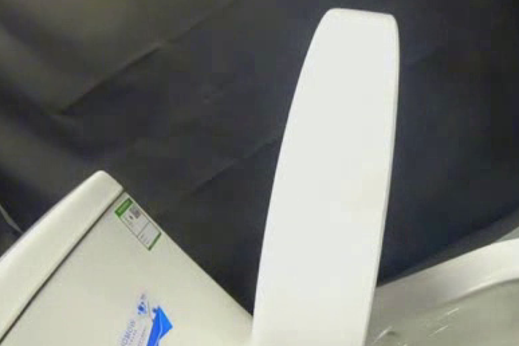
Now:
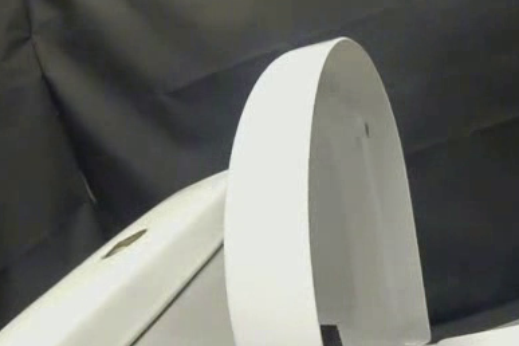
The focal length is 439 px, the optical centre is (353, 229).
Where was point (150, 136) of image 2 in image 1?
[54, 156]
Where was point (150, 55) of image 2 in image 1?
[38, 78]
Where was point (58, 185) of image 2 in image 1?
out of view
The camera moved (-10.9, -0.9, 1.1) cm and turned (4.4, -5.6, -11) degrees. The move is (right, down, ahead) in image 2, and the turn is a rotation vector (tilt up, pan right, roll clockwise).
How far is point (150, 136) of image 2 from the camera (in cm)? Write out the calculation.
Same point in image 1: (54, 156)
Lens distortion: too large to triangulate
Estimated depth ≈ 95.1 cm
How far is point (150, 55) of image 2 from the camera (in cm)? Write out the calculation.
Same point in image 1: (38, 78)
Lens distortion: too large to triangulate
Estimated depth ≈ 89.9 cm
